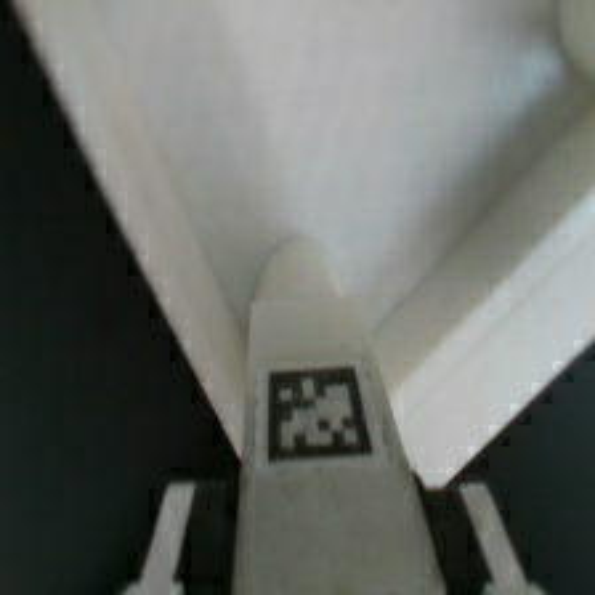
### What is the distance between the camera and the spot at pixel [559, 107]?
~14.3 cm

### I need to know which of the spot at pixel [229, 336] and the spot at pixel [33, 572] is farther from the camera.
The spot at pixel [33, 572]

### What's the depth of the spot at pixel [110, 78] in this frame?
~12.5 cm

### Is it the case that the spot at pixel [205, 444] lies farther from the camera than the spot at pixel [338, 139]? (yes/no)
Yes

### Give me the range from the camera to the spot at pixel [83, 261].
~14.6 cm

